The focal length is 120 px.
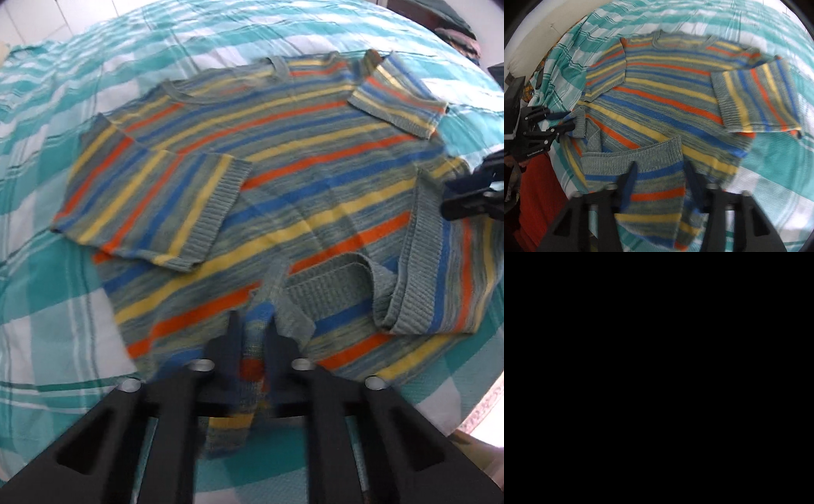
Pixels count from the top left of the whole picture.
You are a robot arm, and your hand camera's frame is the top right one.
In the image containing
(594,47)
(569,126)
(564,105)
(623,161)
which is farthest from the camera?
(594,47)

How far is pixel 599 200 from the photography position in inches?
2.56

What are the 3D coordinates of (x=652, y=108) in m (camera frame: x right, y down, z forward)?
(-0.013, -0.041, 0.189)

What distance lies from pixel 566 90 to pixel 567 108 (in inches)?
5.62

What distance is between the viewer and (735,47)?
0.180 meters

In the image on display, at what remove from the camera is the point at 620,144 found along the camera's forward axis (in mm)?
185

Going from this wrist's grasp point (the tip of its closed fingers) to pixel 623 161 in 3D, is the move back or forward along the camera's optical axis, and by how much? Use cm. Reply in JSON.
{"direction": "forward", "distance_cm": 2.9}

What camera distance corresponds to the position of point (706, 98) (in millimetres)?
168

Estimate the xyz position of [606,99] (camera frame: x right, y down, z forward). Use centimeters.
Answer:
(-11.4, -7.4, 23.2)

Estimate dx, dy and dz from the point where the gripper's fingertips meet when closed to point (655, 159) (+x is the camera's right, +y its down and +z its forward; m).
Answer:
(-0.008, -0.004, 0.025)

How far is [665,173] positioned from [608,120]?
0.142 meters

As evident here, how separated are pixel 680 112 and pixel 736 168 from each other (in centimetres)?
10.9

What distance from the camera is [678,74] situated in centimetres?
19.8

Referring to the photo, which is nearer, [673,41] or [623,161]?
[623,161]

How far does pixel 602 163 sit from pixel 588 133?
8.5cm

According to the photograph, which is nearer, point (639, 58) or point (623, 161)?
point (623, 161)

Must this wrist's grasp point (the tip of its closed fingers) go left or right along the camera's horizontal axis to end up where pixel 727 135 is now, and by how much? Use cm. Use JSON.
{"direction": "right", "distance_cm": 8.6}

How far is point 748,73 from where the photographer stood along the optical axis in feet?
0.508

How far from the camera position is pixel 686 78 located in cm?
19.1

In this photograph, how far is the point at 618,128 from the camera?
0.646 ft

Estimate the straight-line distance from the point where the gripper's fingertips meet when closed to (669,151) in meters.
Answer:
0.031

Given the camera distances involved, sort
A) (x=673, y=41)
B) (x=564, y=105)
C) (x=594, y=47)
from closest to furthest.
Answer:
(x=673, y=41) < (x=564, y=105) < (x=594, y=47)

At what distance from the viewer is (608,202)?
0.064 m

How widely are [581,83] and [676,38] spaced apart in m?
0.328

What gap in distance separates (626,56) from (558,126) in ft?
0.818

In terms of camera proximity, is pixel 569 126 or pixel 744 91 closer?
pixel 744 91

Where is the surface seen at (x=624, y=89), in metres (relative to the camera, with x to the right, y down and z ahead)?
(-0.072, -0.089, 0.224)
